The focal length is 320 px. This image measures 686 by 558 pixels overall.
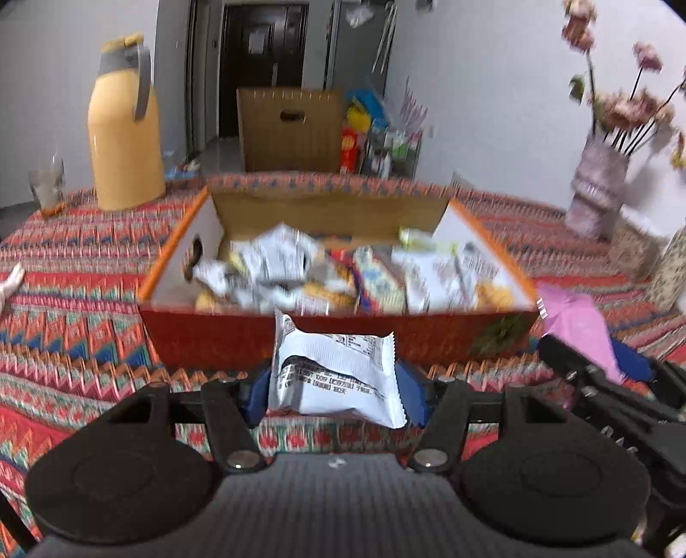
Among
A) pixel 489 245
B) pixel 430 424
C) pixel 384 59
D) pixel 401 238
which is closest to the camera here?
pixel 430 424

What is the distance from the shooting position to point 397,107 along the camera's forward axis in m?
2.275

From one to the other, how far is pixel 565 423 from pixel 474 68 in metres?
1.678

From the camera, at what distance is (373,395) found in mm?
130

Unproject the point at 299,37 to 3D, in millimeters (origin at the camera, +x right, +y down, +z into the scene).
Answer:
(-543, -3486, 3469)

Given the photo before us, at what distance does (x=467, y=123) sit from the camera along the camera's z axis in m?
1.334

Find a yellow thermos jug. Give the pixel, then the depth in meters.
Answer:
[122,128], 0.380 meters

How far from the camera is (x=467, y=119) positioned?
1.334 metres

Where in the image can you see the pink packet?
(575, 326)

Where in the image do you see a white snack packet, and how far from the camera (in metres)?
(338, 378), 0.132 metres

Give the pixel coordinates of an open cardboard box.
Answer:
[171, 274]

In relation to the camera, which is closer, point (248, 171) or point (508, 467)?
point (508, 467)

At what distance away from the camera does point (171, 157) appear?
258.7 centimetres

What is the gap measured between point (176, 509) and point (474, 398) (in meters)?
0.087

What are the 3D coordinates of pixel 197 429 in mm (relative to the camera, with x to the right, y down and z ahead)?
(-100, 101, 196)

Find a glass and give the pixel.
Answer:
[46,189]

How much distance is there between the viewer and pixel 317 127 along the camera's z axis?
1.067 metres

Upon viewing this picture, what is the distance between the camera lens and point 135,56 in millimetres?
326

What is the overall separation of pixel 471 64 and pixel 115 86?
1544 millimetres

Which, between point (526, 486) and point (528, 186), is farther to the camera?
point (528, 186)

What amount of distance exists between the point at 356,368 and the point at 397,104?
8.739ft

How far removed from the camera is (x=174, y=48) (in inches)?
81.60
